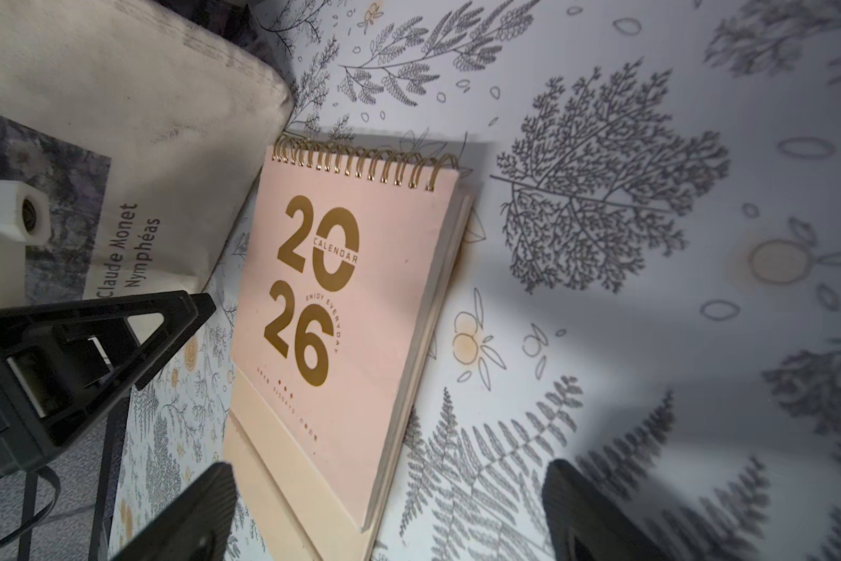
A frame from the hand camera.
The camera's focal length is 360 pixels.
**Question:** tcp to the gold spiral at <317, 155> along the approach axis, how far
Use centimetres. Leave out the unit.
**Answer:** 12.7

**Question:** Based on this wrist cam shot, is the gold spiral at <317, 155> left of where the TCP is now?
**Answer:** yep

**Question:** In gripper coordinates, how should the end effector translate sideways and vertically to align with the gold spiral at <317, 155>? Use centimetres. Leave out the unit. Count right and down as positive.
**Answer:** -3.6, -5.8

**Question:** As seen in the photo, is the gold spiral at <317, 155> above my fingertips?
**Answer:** yep

